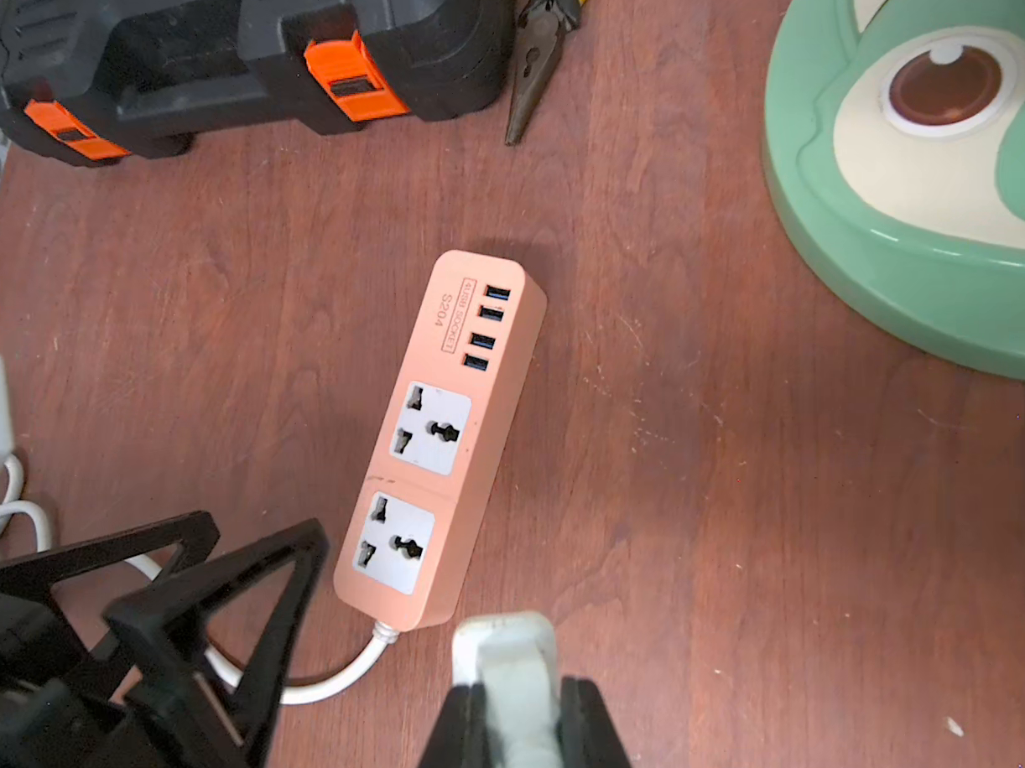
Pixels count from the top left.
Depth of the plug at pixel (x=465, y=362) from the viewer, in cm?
26.1 cm

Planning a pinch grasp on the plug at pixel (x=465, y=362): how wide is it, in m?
0.057 m

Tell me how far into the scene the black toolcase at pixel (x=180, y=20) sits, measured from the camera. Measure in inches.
13.0 in

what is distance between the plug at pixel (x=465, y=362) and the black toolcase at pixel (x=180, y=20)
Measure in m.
0.267 m

